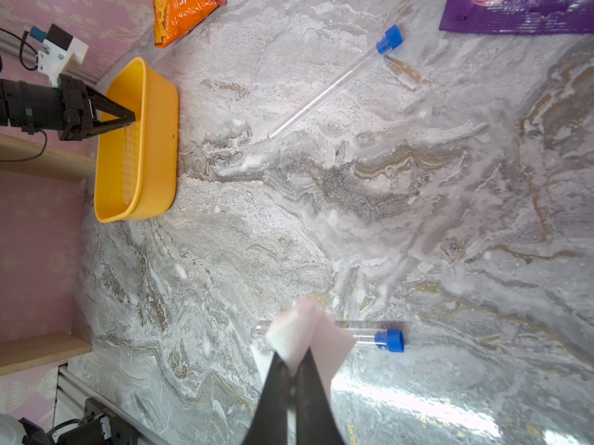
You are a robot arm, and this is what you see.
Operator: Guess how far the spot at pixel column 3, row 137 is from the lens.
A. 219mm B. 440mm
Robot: B
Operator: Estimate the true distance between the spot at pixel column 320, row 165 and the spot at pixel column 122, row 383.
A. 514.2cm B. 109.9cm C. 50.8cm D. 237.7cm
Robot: C
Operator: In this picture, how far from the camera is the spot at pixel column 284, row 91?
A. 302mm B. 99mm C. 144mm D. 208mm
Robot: A
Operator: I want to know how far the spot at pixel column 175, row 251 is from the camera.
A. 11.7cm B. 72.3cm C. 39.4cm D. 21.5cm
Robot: C
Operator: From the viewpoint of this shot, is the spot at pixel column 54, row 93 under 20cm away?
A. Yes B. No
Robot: B
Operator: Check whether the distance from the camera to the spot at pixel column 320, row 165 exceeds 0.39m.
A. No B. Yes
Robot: A
